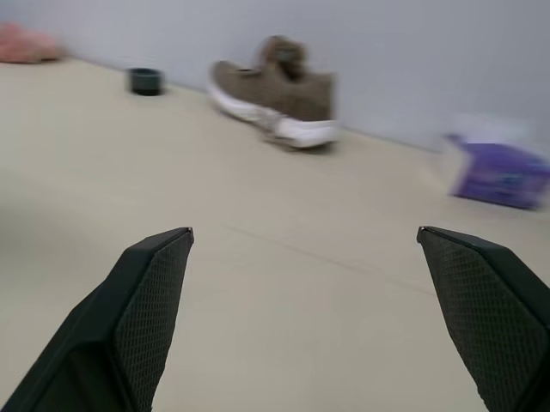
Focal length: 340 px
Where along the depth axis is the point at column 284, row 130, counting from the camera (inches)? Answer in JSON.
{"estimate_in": 19.5}
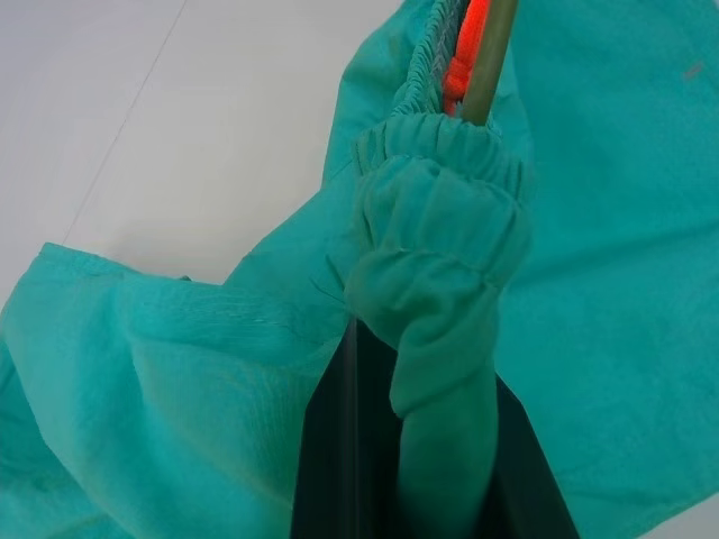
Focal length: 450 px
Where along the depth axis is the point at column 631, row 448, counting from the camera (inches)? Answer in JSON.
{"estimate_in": 6.5}
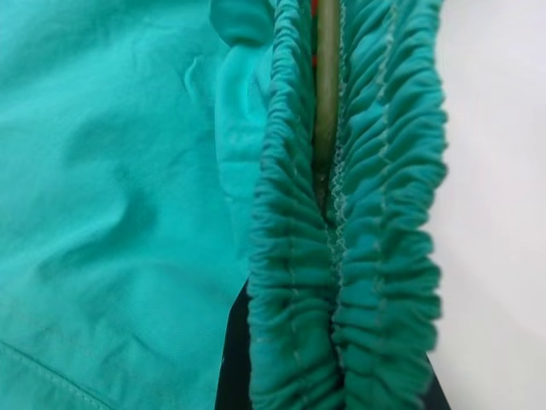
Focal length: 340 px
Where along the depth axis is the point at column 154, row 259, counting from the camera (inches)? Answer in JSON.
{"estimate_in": 4.6}
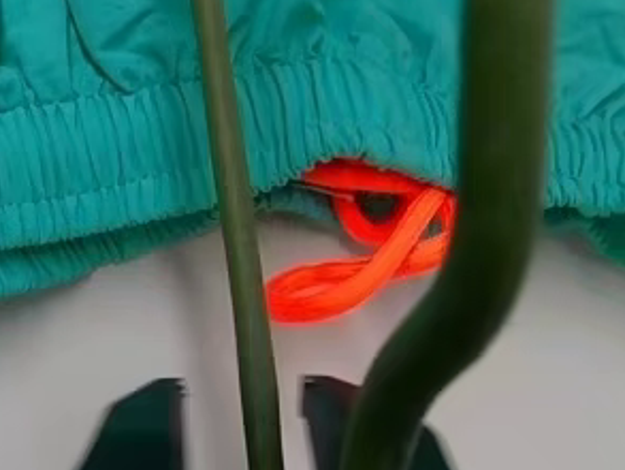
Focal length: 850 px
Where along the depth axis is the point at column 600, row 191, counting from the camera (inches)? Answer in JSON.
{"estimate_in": 6.9}
